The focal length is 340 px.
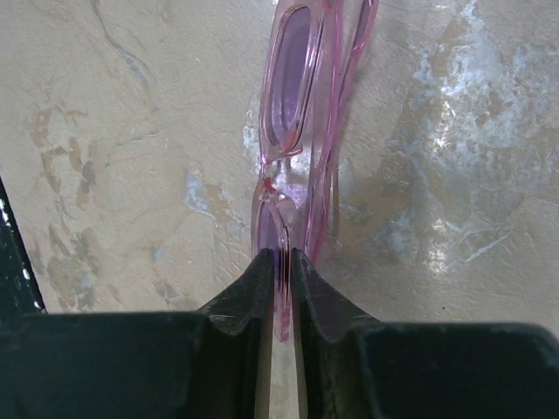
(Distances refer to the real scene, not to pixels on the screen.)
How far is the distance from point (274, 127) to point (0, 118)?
17.4 centimetres

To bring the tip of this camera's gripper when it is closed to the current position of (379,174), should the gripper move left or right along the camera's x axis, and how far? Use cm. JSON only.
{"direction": "right", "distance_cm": 4.2}

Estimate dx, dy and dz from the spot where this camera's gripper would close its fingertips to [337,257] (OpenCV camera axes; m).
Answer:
(0.026, 0.003, 0.018)

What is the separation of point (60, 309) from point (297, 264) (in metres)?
0.207

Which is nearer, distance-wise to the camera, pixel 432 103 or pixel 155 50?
pixel 432 103

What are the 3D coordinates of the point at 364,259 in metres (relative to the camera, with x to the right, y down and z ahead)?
(0.037, 0.021, 0.164)

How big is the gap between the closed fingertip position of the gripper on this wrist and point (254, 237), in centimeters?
3.3

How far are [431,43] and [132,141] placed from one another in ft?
0.489

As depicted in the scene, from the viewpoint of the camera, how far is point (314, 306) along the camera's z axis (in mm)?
82

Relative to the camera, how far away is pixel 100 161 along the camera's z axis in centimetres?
19.1

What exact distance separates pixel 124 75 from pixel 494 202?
0.597ft

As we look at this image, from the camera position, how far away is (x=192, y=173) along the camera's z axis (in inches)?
6.95

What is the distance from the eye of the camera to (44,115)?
0.632ft

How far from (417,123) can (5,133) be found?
9.17 inches

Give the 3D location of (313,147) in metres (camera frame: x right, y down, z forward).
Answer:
(0.012, -0.029, 0.150)

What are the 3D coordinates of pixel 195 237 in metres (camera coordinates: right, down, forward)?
(-0.050, 0.013, 0.189)

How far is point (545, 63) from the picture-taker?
122 millimetres

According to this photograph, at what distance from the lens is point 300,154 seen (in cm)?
15.1

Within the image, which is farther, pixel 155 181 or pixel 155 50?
pixel 155 181

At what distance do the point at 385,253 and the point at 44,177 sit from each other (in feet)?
0.669

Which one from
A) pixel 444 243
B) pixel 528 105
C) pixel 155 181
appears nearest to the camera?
pixel 528 105

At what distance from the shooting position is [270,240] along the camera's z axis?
162 millimetres

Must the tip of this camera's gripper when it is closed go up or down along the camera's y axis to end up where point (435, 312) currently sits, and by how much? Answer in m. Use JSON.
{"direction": "down", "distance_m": 0.028}

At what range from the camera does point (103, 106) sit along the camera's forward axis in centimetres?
18.0

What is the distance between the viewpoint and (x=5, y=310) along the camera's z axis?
0.252 metres

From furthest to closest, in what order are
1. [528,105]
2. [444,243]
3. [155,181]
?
[155,181] > [444,243] > [528,105]

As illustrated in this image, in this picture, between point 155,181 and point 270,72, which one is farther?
point 155,181
